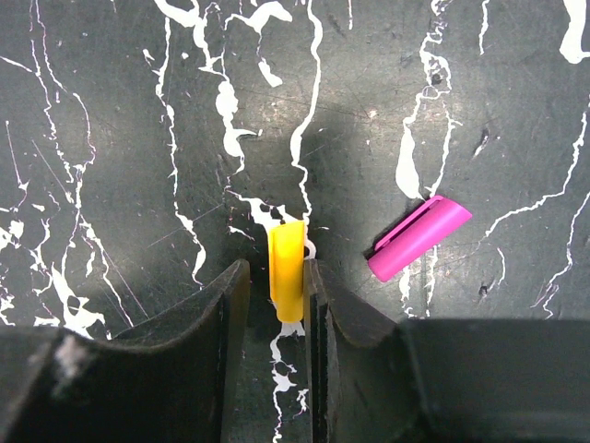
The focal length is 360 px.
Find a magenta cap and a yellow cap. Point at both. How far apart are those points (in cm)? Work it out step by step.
Magenta cap: pixel (439, 216), depth ~ 13.4 cm
Yellow cap: pixel (286, 237), depth ~ 14.2 cm
Gap across the image ~ 5.7 cm
Depth gap = 14.2 - 13.4 = 0.8 cm
Total distance = sqrt(gap across the image**2 + depth gap**2) = sqrt(5.7**2 + 0.8**2) = 5.8 cm
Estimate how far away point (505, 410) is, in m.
0.030
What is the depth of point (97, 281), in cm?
16.1
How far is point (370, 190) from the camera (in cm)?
14.4
